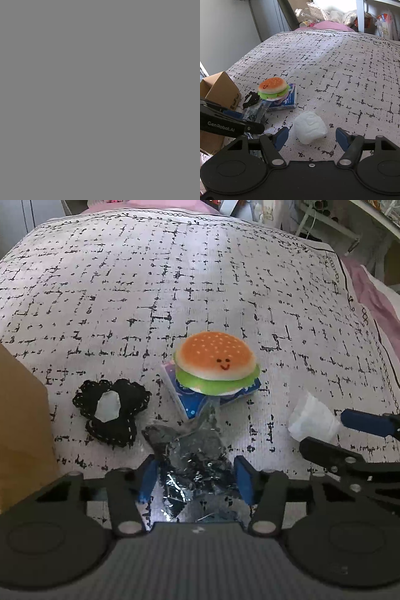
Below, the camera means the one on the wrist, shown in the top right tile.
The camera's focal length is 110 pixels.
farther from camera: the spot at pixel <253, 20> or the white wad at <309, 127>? The spot at pixel <253, 20> is the farther one.
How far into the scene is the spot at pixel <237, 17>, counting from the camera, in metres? Roughly 1.040 metres.
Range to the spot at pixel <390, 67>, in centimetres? About 23.9 centimetres from the camera.
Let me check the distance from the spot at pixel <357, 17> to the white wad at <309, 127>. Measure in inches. Best guess: 28.8 inches.
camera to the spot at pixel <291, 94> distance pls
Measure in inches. The depth is 8.7 inches.
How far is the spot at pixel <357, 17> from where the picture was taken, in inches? 19.8 inches from the camera.
